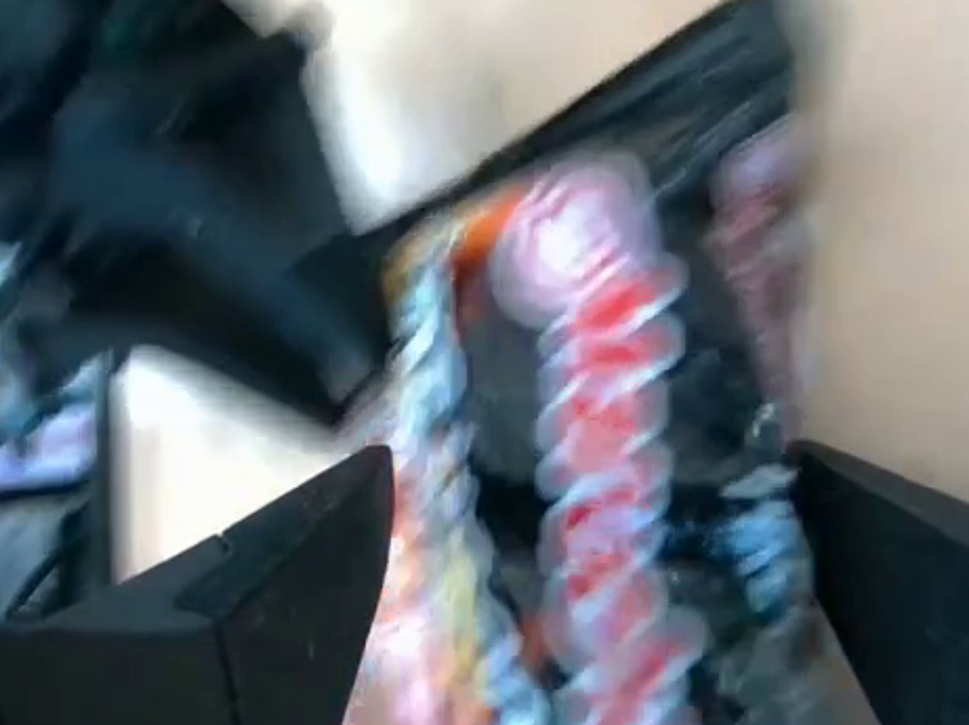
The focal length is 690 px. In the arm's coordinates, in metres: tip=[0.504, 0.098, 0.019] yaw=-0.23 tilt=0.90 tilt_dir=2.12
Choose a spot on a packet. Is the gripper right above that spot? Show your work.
Packet: pixel (576, 404)
Going straight down, the gripper lands at: (597, 478)
Error right in the picture ≈ 0.003 m
Error up in the picture ≈ 0.010 m
Picture right, in the arm's axes = (cos(yaw), sin(yaw)) = (cos(-0.23), sin(-0.23)) = (0.974, -0.228)
Picture up, in the arm's axes = (-sin(yaw), cos(yaw)) = (0.228, 0.974)
Move = error right × picture right + error up × picture up = 0.003 × (0.974, -0.228) + 0.010 × (0.228, 0.974) = (0.005, 0.009) m
Goal = tip + move = (0.504, 0.098) + (0.005, 0.009) = (0.509, 0.107) m
Distance to move = √(0.005² + 0.009²) = 0.010 m
Lined up (within 0.02 m)? 0.010 < 0.02, so yes
